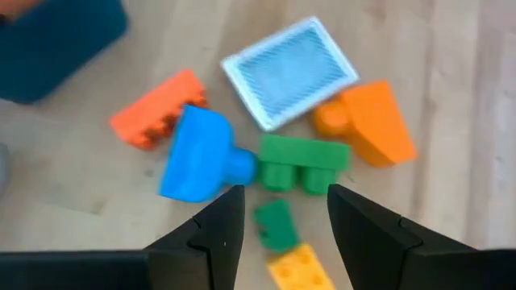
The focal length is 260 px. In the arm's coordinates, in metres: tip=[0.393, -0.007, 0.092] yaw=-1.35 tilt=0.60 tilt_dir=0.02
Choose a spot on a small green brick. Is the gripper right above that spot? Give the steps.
Small green brick: at (276, 225)
Going straight down, the gripper lands at: (257, 201)
Offset right in the picture ≈ 0.008 m
Offset up in the picture ≈ -0.017 m
Picture right, in the arm's axes = (cos(yaw), sin(yaw)) = (cos(-1.35), sin(-1.35)) = (0.219, -0.976)
Picture up, in the arm's axes = (-sin(yaw), cos(yaw)) = (0.976, 0.219)
Move = offset right × picture right + offset up × picture up = 0.008 × (0.219, -0.976) + (-0.017) × (0.976, 0.219) = (-0.015, -0.012) m
Goal = tip + move = (0.393, -0.007) + (-0.015, -0.012) = (0.378, -0.019) m
Distance to move = √((-0.015)² + (-0.012)²) = 0.019 m
Lined up (within 0.02 m)? 0.019 < 0.02, so yes
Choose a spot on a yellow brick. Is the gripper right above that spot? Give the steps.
Yellow brick: at (302, 270)
Going straight down, the gripper lands at: (257, 201)
Offset right in the picture ≈ 0.028 m
Offset up in the picture ≈ -0.046 m
Picture right, in the arm's axes = (cos(yaw), sin(yaw)) = (cos(-1.35), sin(-1.35)) = (0.219, -0.976)
Picture up, in the arm's axes = (-sin(yaw), cos(yaw)) = (0.976, 0.219)
Move = offset right × picture right + offset up × picture up = 0.028 × (0.219, -0.976) + (-0.046) × (0.976, 0.219) = (-0.039, -0.037) m
Goal = tip + move = (0.393, -0.007) + (-0.039, -0.037) = (0.354, -0.044) m
Distance to move = √((-0.039)² + (-0.037)²) = 0.054 m
Lined up (within 0.02 m)? 0.054 ≥ 0.02, so no
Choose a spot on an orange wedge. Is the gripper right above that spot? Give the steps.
Orange wedge: at (371, 121)
Going straight down, the gripper lands at: (257, 201)
Offset right in the picture ≈ 0.078 m
Offset up in the picture ≈ 0.056 m
Picture right, in the arm's axes = (cos(yaw), sin(yaw)) = (cos(-1.35), sin(-1.35)) = (0.219, -0.976)
Picture up, in the arm's axes = (-sin(yaw), cos(yaw)) = (0.976, 0.219)
Move = offset right × picture right + offset up × picture up = 0.078 × (0.219, -0.976) + 0.056 × (0.976, 0.219) = (0.072, -0.064) m
Goal = tip + move = (0.393, -0.007) + (0.072, -0.064) = (0.465, -0.071) m
Distance to move = √(0.072² + (-0.064)²) = 0.096 m
Lined up (within 0.02 m)? 0.096 ≥ 0.02, so no
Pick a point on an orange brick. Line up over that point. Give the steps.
Orange brick: at (157, 117)
Going straight down, the gripper lands at: (257, 201)
Offset right in the picture ≈ -0.072 m
Offset up in the picture ≈ 0.054 m
Picture right, in the arm's axes = (cos(yaw), sin(yaw)) = (cos(-1.35), sin(-1.35)) = (0.219, -0.976)
Picture up, in the arm's axes = (-sin(yaw), cos(yaw)) = (0.976, 0.219)
Move = offset right × picture right + offset up × picture up = -0.072 × (0.219, -0.976) + 0.054 × (0.976, 0.219) = (0.037, 0.082) m
Goal = tip + move = (0.393, -0.007) + (0.037, 0.082) = (0.430, 0.075) m
Distance to move = √(0.037² + 0.082²) = 0.090 m
Lined up to begin with (within 0.02 m)? 0.090 ≥ 0.02, so no
